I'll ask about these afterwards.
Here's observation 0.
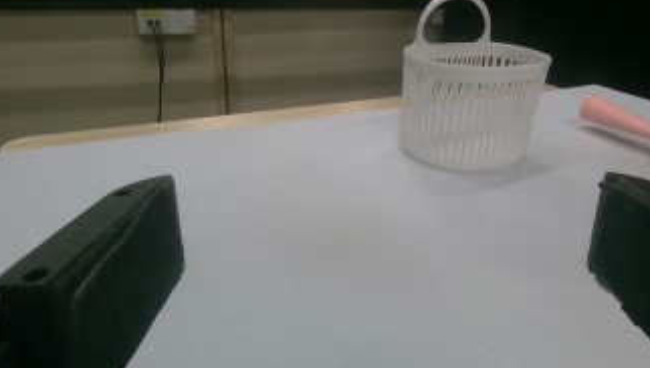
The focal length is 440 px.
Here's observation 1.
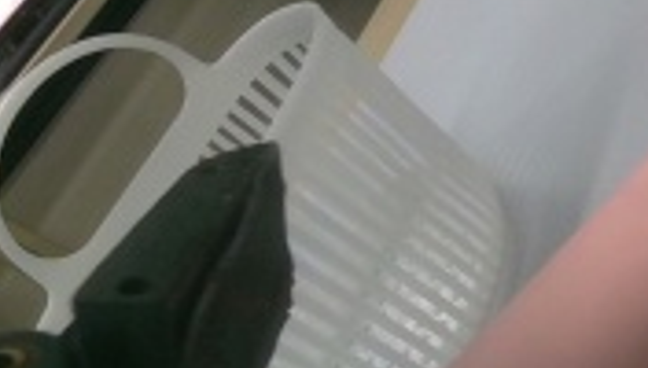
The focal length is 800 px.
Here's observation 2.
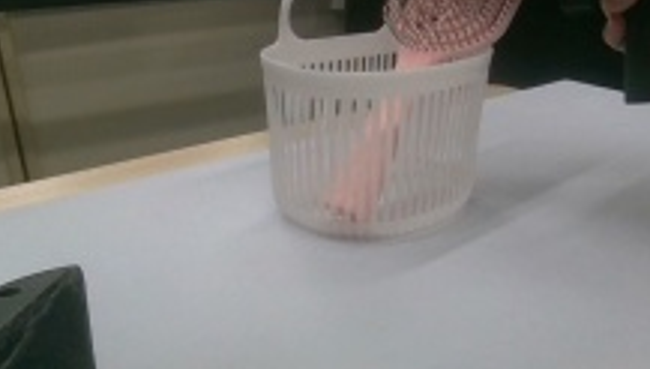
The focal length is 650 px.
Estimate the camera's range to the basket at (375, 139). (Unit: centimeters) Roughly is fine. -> 33 centimeters.
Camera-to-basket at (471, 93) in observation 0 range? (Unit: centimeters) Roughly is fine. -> 34 centimeters.
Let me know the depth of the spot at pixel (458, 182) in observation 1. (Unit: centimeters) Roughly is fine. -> 25 centimeters.
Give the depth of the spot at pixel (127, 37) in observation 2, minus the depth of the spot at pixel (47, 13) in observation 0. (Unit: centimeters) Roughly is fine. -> 28 centimeters.
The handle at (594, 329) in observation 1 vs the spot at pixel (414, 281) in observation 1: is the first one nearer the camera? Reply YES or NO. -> YES.
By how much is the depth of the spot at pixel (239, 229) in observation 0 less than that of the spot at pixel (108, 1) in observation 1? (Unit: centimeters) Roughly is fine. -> 108 centimeters.
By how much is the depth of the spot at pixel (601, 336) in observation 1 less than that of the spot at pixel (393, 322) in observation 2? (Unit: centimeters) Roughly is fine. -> 20 centimeters.
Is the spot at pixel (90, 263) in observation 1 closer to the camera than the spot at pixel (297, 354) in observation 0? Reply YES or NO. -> NO.
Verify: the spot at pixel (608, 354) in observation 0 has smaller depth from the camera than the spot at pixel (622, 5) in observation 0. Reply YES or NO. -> YES.
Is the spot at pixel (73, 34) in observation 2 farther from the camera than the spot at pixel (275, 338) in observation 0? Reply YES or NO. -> YES.
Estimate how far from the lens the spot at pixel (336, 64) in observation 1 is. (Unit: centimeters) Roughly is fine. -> 23 centimeters.
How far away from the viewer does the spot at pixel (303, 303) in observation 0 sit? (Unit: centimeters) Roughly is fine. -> 24 centimeters.
